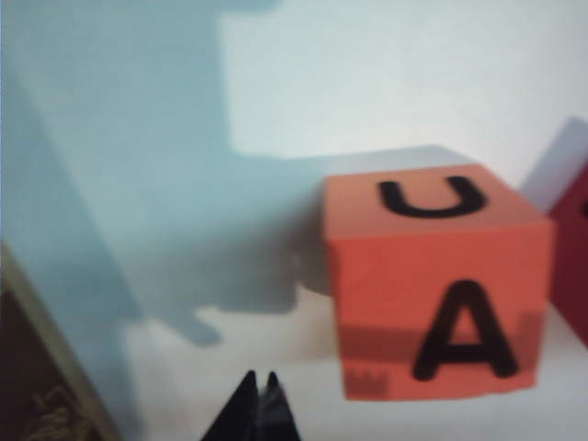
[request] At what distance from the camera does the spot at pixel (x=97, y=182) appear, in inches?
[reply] Approximately 6.0in.
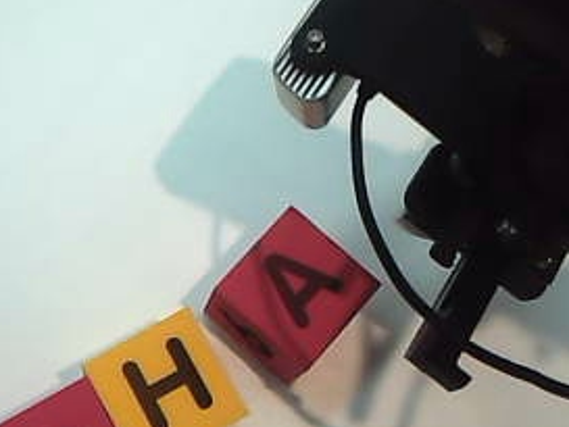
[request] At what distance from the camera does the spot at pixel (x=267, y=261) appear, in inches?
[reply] Approximately 15.7in.
